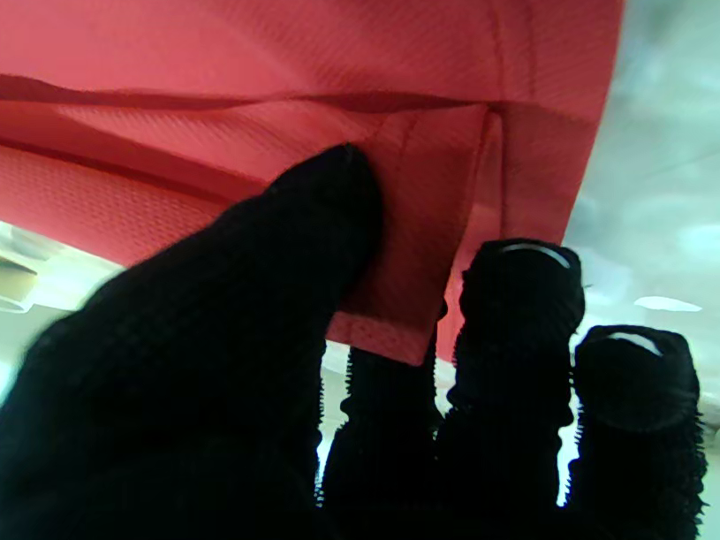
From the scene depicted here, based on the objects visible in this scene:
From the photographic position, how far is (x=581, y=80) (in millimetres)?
95

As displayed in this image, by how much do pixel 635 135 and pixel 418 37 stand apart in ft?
0.167

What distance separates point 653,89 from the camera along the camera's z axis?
9.4 cm

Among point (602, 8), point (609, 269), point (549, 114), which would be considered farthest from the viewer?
point (609, 269)

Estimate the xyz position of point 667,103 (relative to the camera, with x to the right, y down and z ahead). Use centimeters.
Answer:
(6.0, -3.2, 9.5)

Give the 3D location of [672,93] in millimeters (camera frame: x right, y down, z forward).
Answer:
(59, -34, 93)

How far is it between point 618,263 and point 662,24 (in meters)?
0.080

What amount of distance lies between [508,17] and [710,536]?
0.762ft

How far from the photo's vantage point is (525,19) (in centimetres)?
8.8

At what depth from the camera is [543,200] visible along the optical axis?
0.126 meters

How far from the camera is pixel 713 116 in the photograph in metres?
0.094

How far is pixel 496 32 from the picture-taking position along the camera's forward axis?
92 mm

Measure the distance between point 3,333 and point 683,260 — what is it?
75.5cm

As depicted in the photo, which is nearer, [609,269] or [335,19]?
[335,19]

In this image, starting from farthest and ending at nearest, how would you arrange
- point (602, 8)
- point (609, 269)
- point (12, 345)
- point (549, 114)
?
point (12, 345)
point (609, 269)
point (549, 114)
point (602, 8)

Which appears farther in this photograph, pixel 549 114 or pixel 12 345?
pixel 12 345

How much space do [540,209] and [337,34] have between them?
0.068 metres

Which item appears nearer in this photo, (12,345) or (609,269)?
(609,269)

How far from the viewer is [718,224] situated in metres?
0.119

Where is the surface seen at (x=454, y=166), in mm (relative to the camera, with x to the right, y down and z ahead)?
(20, -22, 103)

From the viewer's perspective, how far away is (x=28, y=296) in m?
0.636

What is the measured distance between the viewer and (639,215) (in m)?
0.126
